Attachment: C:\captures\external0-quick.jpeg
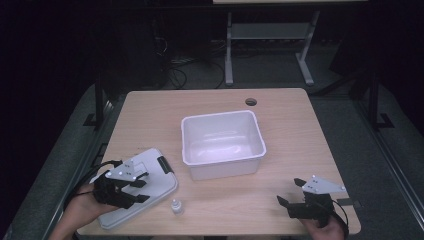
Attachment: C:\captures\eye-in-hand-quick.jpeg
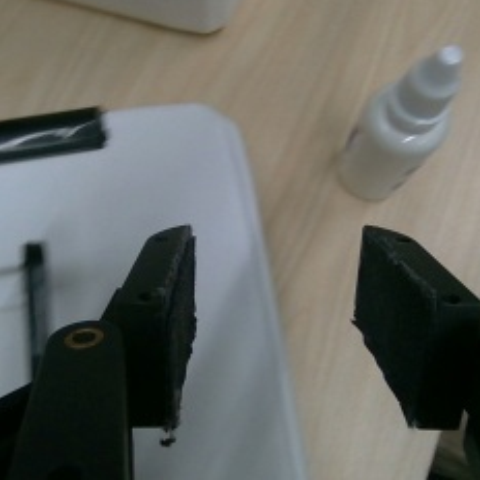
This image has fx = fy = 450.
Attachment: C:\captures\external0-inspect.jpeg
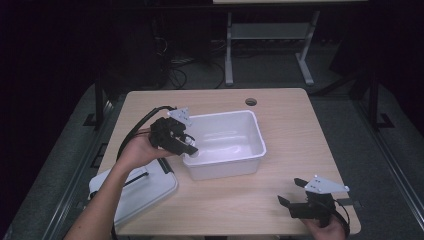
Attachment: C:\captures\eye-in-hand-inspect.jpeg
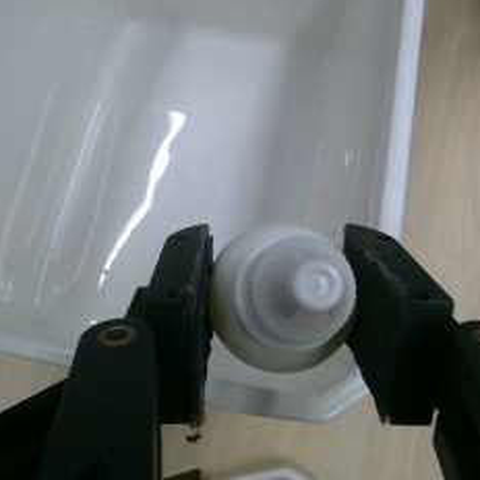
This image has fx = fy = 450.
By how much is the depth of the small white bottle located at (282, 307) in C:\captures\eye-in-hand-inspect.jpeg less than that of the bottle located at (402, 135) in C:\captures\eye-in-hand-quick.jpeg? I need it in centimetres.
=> 7.4 cm
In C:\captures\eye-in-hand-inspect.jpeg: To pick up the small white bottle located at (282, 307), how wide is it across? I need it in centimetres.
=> 2.8 cm
